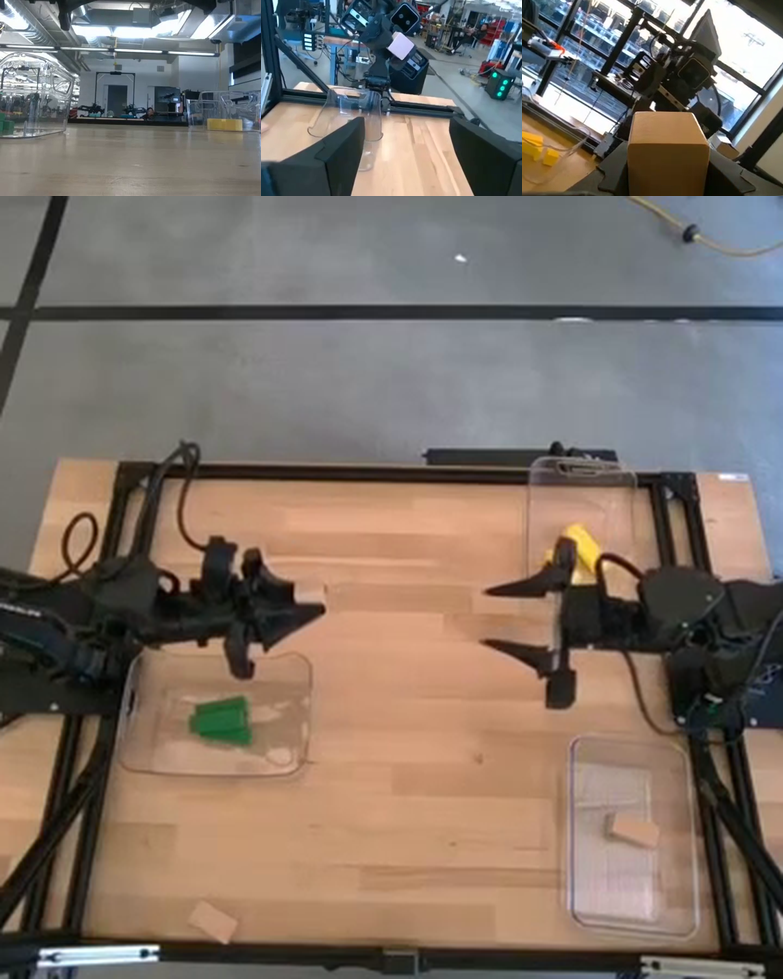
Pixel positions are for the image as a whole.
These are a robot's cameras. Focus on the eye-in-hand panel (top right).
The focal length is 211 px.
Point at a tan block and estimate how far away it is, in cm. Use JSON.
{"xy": [666, 157], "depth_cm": 8.0}
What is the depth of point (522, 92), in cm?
74.3
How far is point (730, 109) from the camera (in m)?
3.613
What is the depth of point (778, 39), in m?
3.174
